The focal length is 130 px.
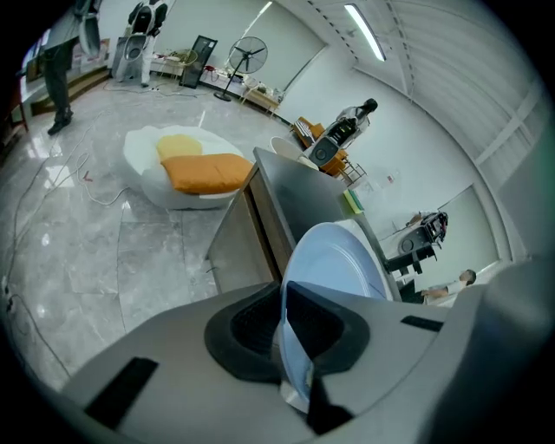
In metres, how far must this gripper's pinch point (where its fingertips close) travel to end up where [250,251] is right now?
0.194

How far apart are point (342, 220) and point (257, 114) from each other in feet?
10.820

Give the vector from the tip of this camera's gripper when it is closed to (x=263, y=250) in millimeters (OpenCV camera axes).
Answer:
(-38, 8, 139)

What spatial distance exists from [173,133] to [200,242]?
88.2cm

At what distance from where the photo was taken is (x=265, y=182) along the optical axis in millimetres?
213

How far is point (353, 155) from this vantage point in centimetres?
259.2

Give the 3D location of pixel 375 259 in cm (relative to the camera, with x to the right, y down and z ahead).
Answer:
(31.9, 13.6, 36.2)

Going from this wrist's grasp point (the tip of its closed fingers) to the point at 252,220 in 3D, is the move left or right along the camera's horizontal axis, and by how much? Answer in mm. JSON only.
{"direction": "left", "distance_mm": 62}

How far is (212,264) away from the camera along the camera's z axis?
603 mm

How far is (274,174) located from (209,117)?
2.066m

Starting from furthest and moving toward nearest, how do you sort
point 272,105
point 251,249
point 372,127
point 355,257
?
1. point 272,105
2. point 372,127
3. point 251,249
4. point 355,257

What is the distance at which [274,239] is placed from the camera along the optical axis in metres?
0.225

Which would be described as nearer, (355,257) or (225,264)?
(355,257)

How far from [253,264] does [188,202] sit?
0.582m

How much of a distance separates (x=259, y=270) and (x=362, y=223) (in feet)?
1.350

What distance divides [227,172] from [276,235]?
1.935ft

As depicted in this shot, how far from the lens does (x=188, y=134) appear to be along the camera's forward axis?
32.23 inches

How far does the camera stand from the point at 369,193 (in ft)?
6.837

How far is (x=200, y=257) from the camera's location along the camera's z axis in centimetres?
66.4

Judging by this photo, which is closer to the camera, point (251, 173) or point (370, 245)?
point (251, 173)

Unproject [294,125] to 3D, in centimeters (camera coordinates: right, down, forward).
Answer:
(42.7, -252.3, 305.6)

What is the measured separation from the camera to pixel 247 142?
165.4 cm

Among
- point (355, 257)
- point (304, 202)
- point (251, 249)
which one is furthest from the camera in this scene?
point (251, 249)

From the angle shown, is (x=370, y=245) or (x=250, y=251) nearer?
(x=250, y=251)

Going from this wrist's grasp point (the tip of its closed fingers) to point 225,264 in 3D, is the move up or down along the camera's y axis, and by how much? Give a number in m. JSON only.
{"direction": "down", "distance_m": 0.116}

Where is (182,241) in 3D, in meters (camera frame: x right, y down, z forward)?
(-0.553, 0.131, 0.646)

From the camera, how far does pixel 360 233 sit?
0.393 metres
